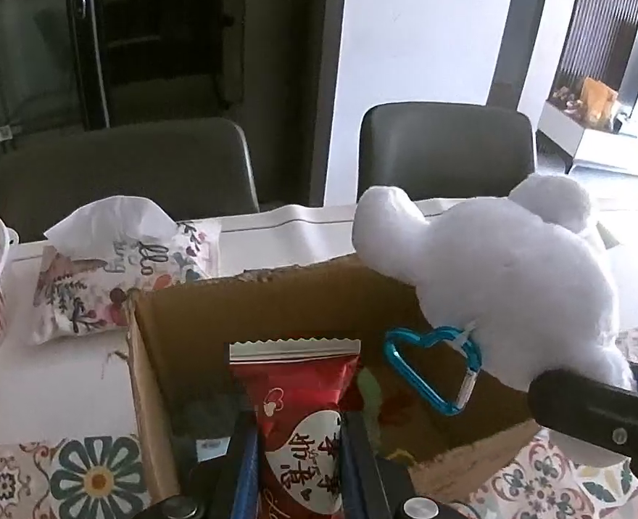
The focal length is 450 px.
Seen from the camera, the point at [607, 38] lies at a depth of 223.4 centimetres.
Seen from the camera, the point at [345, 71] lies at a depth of 133.9 centimetres.
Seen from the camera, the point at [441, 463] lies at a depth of 19.8 centimetres.
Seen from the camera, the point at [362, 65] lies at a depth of 133.8 centimetres.
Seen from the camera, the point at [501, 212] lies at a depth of 14.3 centimetres.
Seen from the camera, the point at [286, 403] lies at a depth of 10.9 centimetres.
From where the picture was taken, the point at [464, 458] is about 20.8 centimetres away.
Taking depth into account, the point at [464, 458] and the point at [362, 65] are 134.5 centimetres apart.
